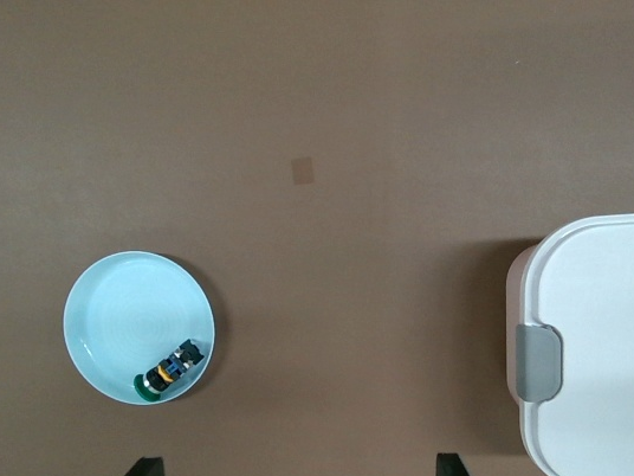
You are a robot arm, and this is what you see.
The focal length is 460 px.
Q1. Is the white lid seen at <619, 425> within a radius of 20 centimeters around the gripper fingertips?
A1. nope

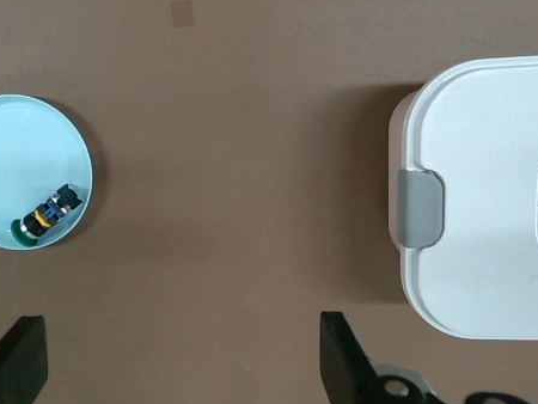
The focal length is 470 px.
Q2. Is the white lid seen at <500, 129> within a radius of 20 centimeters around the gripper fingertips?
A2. nope

